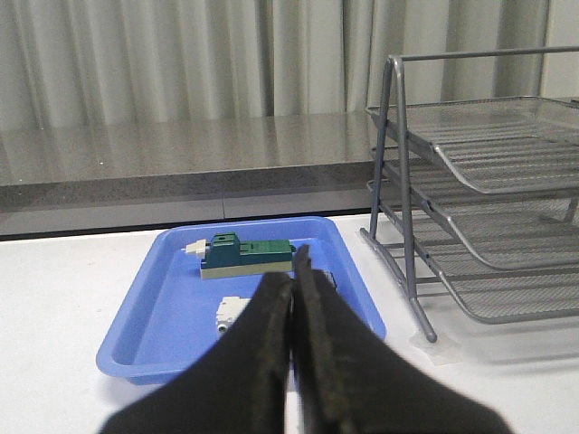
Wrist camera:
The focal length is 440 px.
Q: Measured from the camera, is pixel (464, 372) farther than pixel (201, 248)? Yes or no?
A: No
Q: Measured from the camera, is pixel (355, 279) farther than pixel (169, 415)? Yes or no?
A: Yes
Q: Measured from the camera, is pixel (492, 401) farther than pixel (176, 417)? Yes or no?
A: Yes
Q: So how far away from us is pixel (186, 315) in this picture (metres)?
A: 0.499m.
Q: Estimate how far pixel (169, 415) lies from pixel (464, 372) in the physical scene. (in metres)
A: It comes to 0.397m.
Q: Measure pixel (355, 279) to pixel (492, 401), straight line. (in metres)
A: About 0.179m.
